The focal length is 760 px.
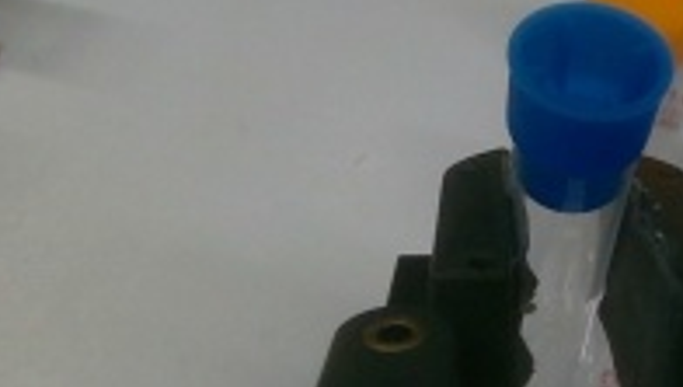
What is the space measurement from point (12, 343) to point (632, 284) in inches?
8.01

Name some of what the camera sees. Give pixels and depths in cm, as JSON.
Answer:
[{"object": "blue-capped tube", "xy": [580, 130], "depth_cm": 6.3}]

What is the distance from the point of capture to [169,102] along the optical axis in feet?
0.96

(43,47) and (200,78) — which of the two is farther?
(43,47)

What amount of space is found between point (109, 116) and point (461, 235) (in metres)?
0.23

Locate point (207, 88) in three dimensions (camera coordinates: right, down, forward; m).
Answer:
(-0.048, -0.039, 0.295)

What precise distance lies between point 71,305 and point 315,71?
0.384 ft

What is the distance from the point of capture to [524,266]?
0.08 meters

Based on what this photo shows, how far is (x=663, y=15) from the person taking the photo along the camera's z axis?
12.0 centimetres

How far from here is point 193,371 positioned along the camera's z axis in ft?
0.74

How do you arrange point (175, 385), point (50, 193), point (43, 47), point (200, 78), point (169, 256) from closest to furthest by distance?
point (175, 385)
point (169, 256)
point (50, 193)
point (200, 78)
point (43, 47)

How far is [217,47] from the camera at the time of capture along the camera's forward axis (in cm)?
30.9

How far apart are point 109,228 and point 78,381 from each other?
5.2 centimetres

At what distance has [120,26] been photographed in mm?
323

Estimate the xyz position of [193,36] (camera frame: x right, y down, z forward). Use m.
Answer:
(-0.057, -0.062, 0.314)

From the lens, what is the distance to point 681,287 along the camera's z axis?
0.229 ft

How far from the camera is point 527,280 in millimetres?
82

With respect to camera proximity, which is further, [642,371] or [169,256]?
[169,256]
